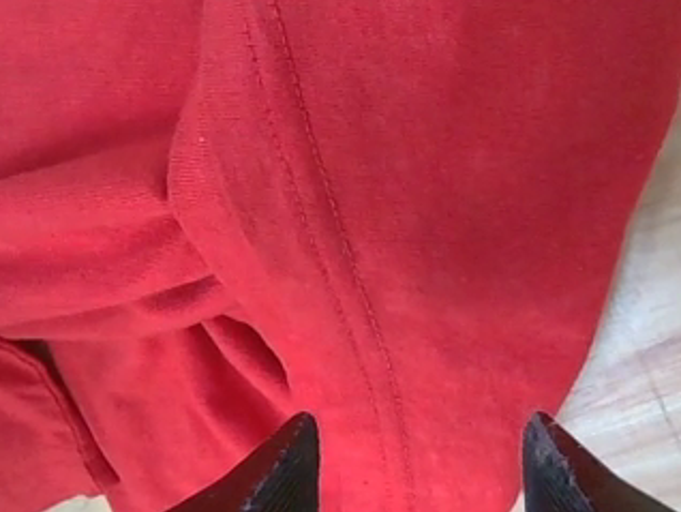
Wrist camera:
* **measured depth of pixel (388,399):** 0.190 m
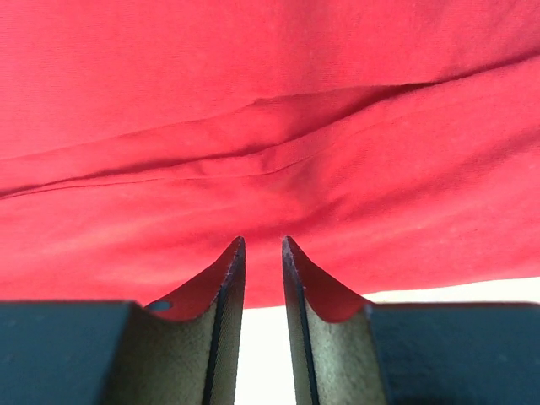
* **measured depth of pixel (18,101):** 0.155 m
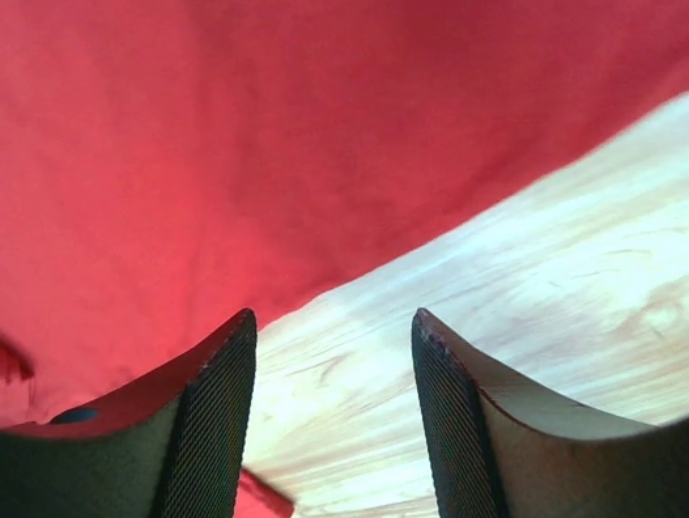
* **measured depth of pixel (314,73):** 0.152 m
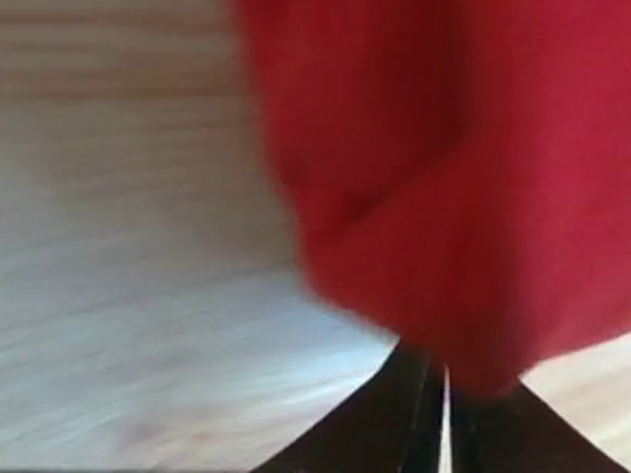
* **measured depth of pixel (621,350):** 0.182 m
